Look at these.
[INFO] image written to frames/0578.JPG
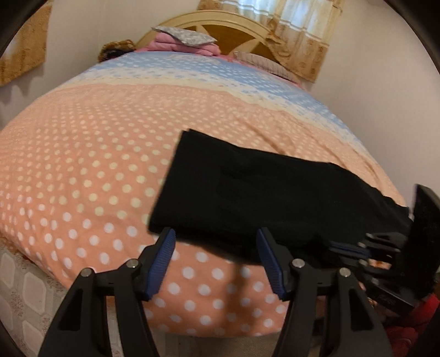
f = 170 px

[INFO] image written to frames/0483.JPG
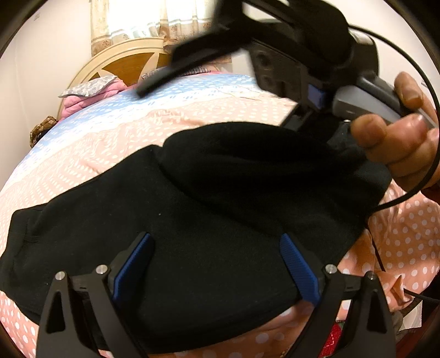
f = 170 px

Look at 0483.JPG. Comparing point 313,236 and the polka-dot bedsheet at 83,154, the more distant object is the polka-dot bedsheet at 83,154.
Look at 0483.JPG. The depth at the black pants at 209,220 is 118 millimeters.
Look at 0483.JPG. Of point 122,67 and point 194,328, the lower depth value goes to point 194,328.
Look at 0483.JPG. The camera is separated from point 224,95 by 454 millimeters.
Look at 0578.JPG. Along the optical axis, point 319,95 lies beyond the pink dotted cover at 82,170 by 1478 millimeters.
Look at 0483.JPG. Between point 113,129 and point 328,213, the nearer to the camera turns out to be point 328,213.
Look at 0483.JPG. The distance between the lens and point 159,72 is 68 millimeters.
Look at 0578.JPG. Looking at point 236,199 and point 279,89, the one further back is point 279,89.
